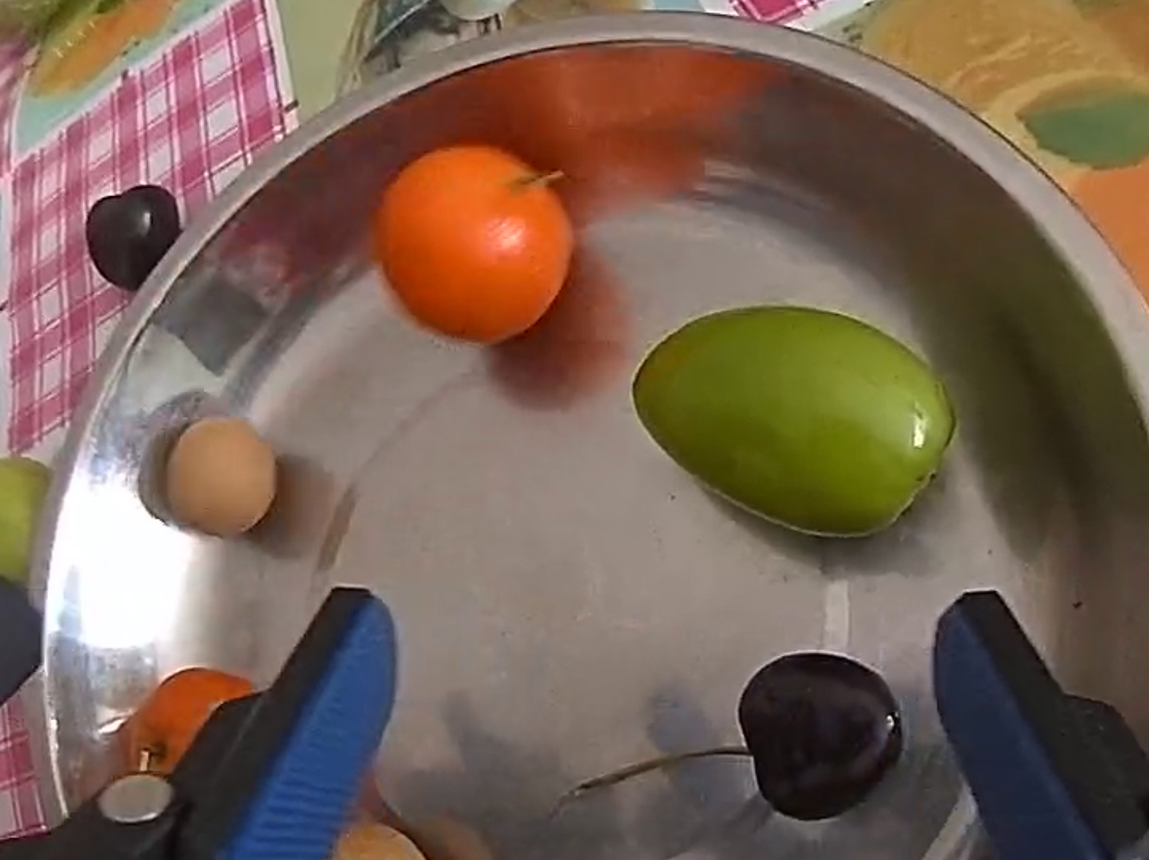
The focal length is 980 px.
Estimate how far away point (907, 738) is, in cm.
15.5
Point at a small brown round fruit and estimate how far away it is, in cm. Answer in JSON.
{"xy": [217, 481], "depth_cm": 19.6}
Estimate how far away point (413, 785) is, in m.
0.18
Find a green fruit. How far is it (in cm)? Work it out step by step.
Position in the image: (810, 416)
Edges: (740, 503), (845, 315)
Apparent span = sqrt((845 - 740)**2 + (503 - 315)**2) = 215 px
Real span ~ 3.5 cm
Depth = focal length * real span / apparent span = 980 * 3.5 / 215 = 16.0 cm
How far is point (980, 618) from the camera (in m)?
0.10
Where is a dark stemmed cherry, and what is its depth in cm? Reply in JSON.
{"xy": [137, 222], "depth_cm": 24.0}
